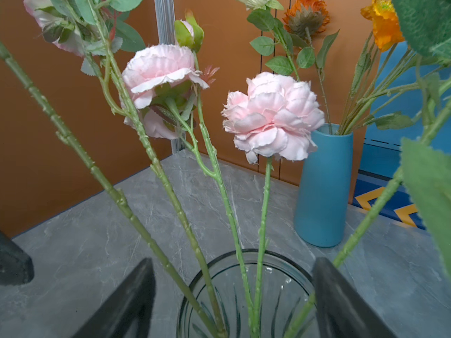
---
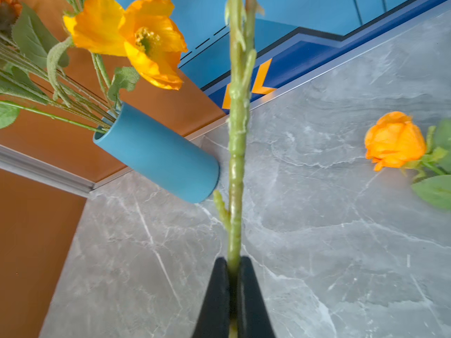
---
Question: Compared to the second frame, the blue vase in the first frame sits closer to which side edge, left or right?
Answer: Right

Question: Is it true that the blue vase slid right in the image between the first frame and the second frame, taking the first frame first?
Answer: No

